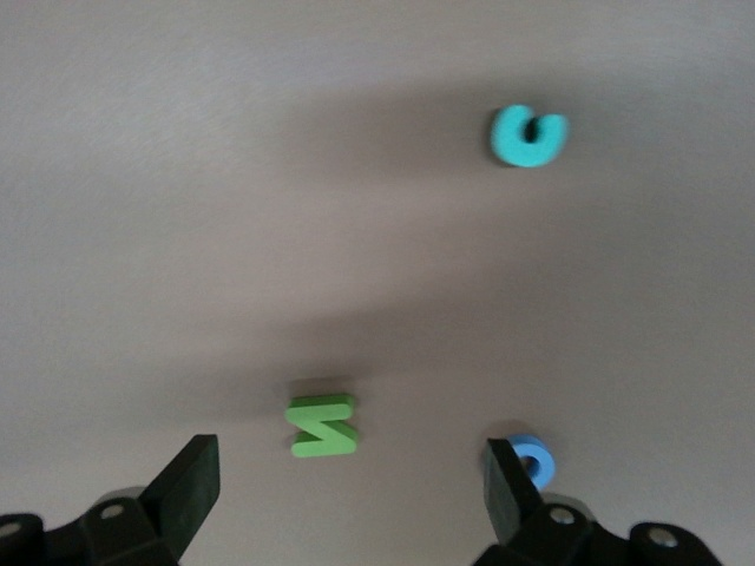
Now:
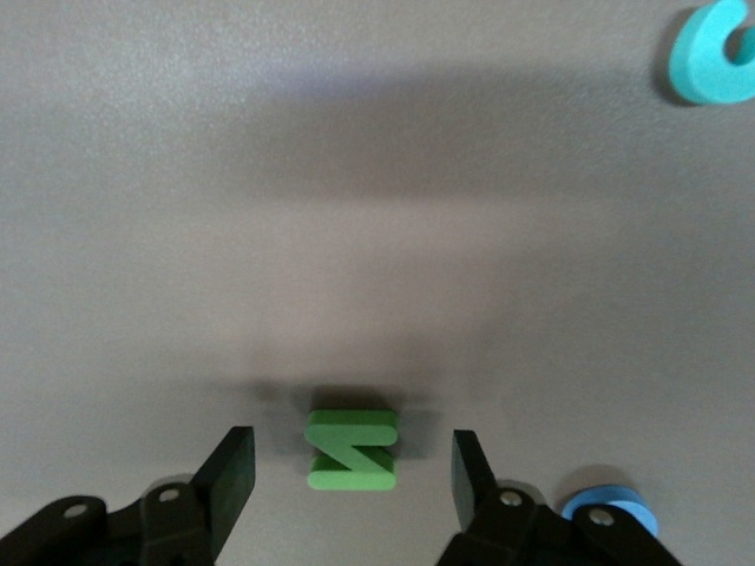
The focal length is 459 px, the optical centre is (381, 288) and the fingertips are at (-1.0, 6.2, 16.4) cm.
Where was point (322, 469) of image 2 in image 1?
[300, 441]
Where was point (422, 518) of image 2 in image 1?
[382, 472]
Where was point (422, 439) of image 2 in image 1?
[373, 410]
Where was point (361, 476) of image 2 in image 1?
[330, 444]
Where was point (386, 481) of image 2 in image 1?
[349, 446]
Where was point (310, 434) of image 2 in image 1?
[288, 415]
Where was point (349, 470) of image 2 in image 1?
[321, 440]
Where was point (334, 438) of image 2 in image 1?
[306, 416]
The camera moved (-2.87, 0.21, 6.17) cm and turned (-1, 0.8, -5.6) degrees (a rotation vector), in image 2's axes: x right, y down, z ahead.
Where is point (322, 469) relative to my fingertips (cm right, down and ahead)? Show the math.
Match in image 1: (300, 441)
Lens distortion: small
Corrected for the turn = (300, 441) rotated by (1, -0.8, 5.6) degrees = (280, 424)
Shift in y = 424 - 469 = -45 px
Pixels from centre = 424 - 288 = 136 px
Depth = (focal length * move down - pixels from centre * move ahead) / shift = (459 * 0.21 - 136 * 6.17) / (-45) = (96.39 - 839.12) / (-45) = -742.73 / (-45) = 16.5 cm
Right of the camera = (x - centre x) * depth / focal length = (322 - 381) * 16.5 / 459 = -2.1 cm
Down from the camera = (y - centre y) * depth / focal length = (469 - 288) * 16.5 / 459 = 6.5 cm
Offset = (right, down, depth) - fingertips = (-2.1, 6.5, 16.5) - (-1.0, 6.2, 16.4) = (-1.1, 0.3, 0.1) cm
If I closed now, would that point be between the fingertips? yes
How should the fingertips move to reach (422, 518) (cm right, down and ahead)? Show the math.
Match in image 1: (382, 472)
Lens distortion: small
Corrected for the turn = (382, 472) rotated by (1, -0.8, 5.6) degrees = (358, 462)
Shift in x = 358 - 422 = -64 px
Pixels from centre = 358 - 381 = -23 px
Depth = (focal length * move right - pixels from centre * move ahead) / shift = (459 * (-2.87) - (-23) * 6.17) / (-64) = (-1317.33 - (-141.91)) / (-64) = -1175.42 / (-64) = 18.4 cm
Right of the camera = (x - centre x) * depth / focal length = (422 - 381) * 18.4 / 459 = 1.6 cm
Down from the camera = (y - centre y) * depth / focal length = (518 - 288) * 18.4 / 459 = 9.2 cm
Offset = (right, down, depth) - fingertips = (1.6, 9.2, 18.4) - (-1.0, 6.2, 16.4) = (2.6, 3.0, 2.0) cm
If I closed now, would that point be between the fingertips? no
